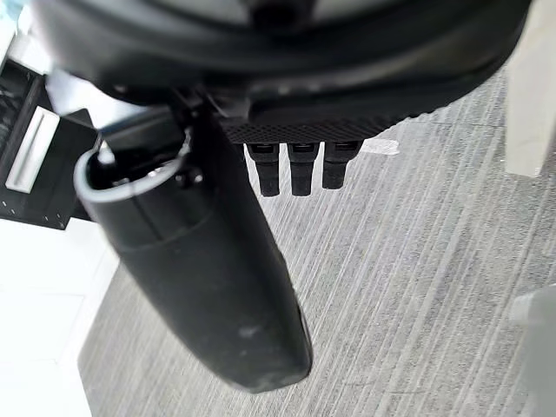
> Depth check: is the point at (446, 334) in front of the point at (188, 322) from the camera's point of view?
No.
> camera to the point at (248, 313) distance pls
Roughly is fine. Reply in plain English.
Maybe 63 mm.
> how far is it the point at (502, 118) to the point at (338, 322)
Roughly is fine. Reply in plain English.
My estimate is 598 mm.
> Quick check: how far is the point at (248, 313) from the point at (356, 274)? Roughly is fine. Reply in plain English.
My estimate is 656 mm.
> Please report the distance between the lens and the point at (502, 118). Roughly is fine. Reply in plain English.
Its depth is about 570 mm.
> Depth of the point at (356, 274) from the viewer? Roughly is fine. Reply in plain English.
672 mm.
